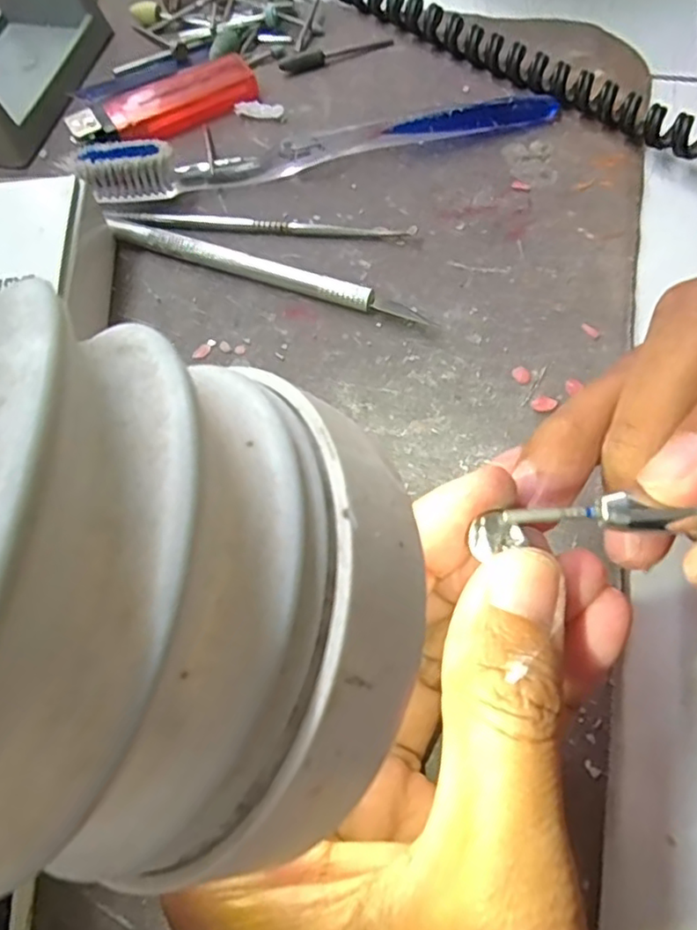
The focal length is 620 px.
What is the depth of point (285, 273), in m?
0.22
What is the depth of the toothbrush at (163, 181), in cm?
23.7
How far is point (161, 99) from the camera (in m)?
0.25
